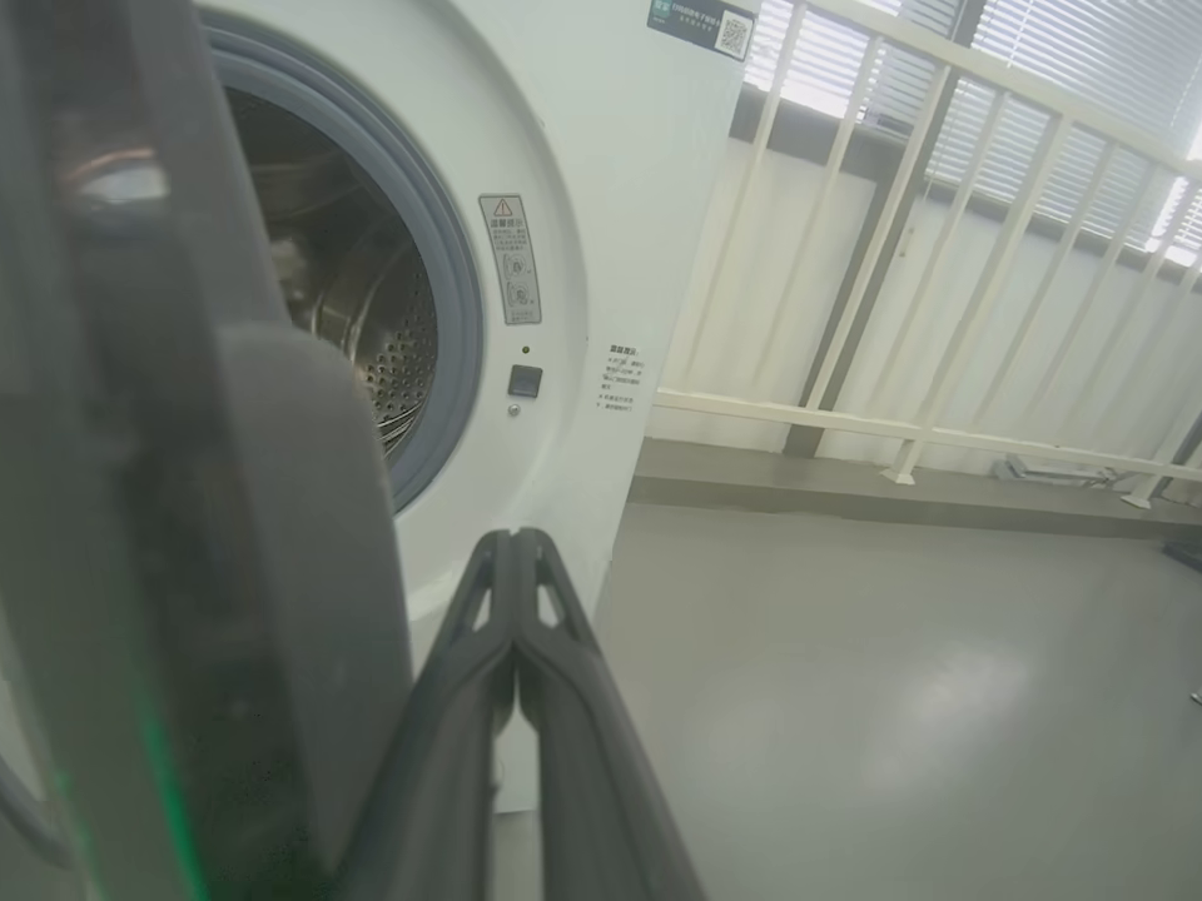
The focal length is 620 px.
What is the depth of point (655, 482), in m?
1.446
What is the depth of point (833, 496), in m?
1.583
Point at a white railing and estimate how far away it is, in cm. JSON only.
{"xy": [1175, 352], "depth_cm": 178.2}
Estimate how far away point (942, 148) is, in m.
1.342
